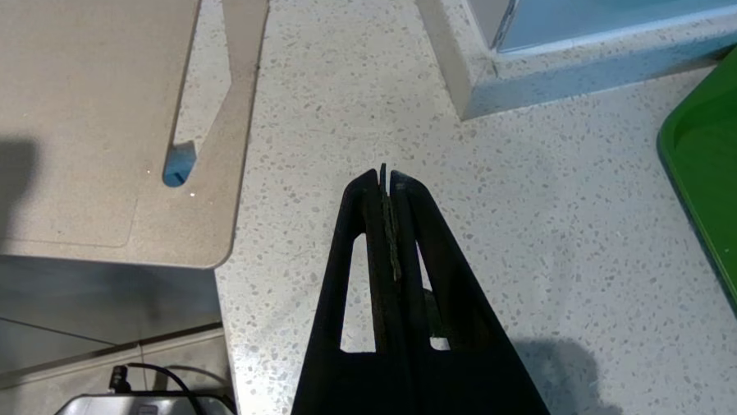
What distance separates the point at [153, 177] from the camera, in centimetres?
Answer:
Depth: 31.3 cm.
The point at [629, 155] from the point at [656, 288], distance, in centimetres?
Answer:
8.0 cm or so.
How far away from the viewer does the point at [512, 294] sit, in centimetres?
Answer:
It's about 29.7 cm away.
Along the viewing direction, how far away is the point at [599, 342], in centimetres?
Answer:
Close to 29.1 cm.
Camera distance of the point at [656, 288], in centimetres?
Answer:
Depth: 30.2 cm.
